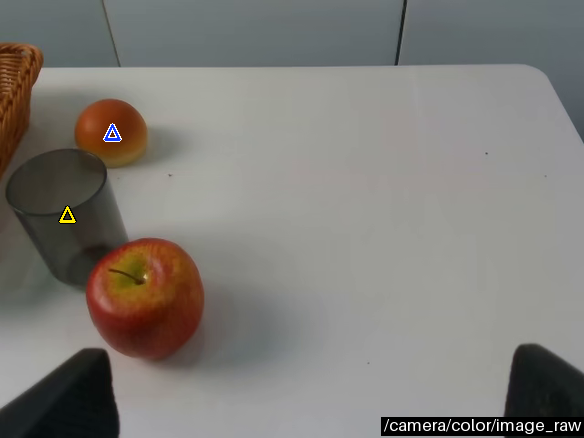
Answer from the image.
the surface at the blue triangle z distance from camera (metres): 0.52
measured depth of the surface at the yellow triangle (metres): 0.37
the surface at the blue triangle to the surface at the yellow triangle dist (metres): 0.16
